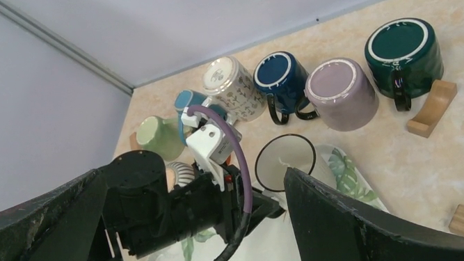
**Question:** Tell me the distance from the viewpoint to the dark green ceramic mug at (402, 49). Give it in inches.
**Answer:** 15.5 in.

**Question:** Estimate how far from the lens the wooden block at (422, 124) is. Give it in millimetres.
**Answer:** The camera is 397 mm from the wooden block at (422, 124).

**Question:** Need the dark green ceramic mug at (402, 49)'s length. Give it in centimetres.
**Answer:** Best guess, 11.3 cm.

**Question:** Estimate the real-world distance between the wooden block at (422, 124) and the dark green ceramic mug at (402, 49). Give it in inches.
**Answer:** Around 4.1 in.

